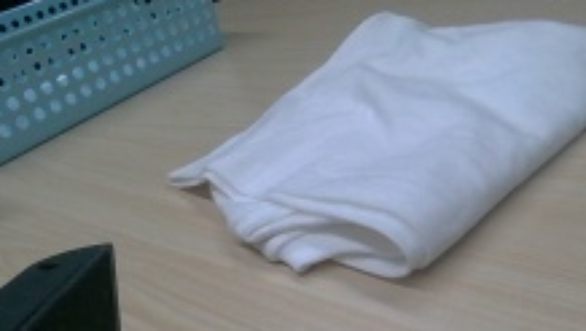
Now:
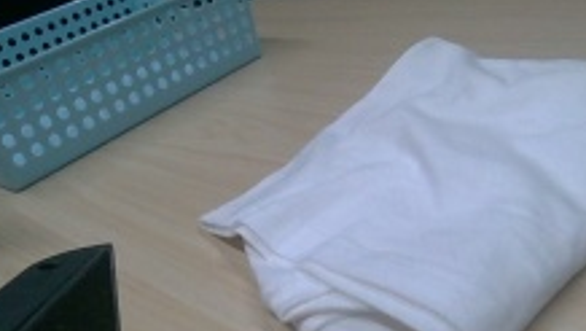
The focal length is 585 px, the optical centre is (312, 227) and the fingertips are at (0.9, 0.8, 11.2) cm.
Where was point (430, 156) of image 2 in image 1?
[384, 102]
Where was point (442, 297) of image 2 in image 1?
[394, 200]
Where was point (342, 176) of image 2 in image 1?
[303, 125]
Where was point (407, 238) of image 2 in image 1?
[362, 165]
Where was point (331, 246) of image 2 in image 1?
[294, 179]
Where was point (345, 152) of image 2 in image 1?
[305, 109]
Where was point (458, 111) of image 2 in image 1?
[409, 67]
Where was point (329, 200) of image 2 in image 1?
[290, 145]
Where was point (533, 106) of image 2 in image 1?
[477, 59]
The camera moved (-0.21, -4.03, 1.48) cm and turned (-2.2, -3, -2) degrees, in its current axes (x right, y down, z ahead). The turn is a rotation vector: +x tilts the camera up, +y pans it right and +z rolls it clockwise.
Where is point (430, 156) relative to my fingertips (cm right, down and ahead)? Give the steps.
Match in image 1: (384, 102)
Lens distortion: small
Without the rotation = (384, 102) rotated by (2.2, 3, 2) degrees = (421, 80)
Shift in y = 80 - 156 = -76 px
Pixels from centre = 80 - 227 = -147 px
Depth = (focal length * move down - pixels from centre * move ahead) / shift = (585 * (-4.03) - (-147) * 1.48) / (-76) = (-2357.55 - (-217.56)) / (-76) = -2139.99 / (-76) = 28.2 cm
Right of the camera = (x - centre x) * depth / focal length = (430 - 312) * 28.2 / 585 = 5.7 cm
Down from the camera = (y - centre y) * depth / focal length = (156 - 227) * 28.2 / 585 = -3.4 cm
Offset = (right, down, depth) - fingertips = (5.7, -3.4, 28.2) - (0.9, 0.8, 11.2) = (4.8, -4.2, 17.0) cm
Between the fingers? no
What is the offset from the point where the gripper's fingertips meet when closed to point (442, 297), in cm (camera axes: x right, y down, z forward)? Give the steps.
Match in image 1: (394, 200)
Lens distortion: small
Without the rotation = (394, 200) rotated by (2.2, 3, 2) degrees = (427, 181)
Shift in y = 181 - 297 = -116 px
Pixels from centre = 181 - 227 = -46 px
Depth = (focal length * move down - pixels from centre * move ahead) / shift = (585 * (-4.03) - (-46) * 1.48) / (-116) = (-2357.55 - (-68.08)) / (-116) = -2289.47 / (-116) = 19.7 cm
Right of the camera = (x - centre x) * depth / focal length = (442 - 312) * 19.7 / 585 = 4.4 cm
Down from the camera = (y - centre y) * depth / focal length = (297 - 227) * 19.7 / 585 = 2.4 cm
Offset = (right, down, depth) - fingertips = (4.4, 2.4, 19.7) - (0.9, 0.8, 11.2) = (3.5, 1.6, 8.5) cm
Between the fingers? no
